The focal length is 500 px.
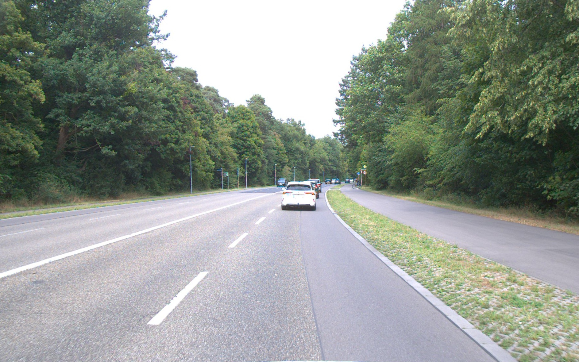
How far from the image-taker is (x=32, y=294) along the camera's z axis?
645cm

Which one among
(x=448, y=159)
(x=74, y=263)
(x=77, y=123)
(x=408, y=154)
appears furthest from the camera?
(x=408, y=154)

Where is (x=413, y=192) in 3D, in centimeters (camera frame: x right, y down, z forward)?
(1040, 90, 4154)

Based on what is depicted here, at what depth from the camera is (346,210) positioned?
81.5ft

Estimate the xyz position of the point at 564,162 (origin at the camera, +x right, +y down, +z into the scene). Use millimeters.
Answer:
(10474, -680, 18775)

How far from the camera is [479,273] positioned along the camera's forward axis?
8.03 metres

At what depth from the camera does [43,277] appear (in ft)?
24.8

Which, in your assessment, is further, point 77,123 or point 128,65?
point 128,65

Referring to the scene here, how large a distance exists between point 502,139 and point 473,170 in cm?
658

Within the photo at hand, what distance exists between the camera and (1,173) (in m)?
28.3

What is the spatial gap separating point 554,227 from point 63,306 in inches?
546

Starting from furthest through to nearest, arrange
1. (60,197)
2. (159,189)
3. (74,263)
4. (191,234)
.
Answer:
(159,189)
(60,197)
(191,234)
(74,263)

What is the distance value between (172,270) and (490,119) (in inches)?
522

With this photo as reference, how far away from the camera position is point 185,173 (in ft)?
199

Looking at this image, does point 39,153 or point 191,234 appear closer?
point 191,234

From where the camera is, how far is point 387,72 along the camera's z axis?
50443 millimetres

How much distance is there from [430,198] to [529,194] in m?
13.5

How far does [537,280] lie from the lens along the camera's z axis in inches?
292

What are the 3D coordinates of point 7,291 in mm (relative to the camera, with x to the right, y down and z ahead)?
(-3785, 1412, 6697)

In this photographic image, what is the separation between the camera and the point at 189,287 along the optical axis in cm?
693

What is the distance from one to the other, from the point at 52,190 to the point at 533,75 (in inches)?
1079

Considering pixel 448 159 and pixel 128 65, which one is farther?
pixel 128 65

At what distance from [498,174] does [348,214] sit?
266 inches
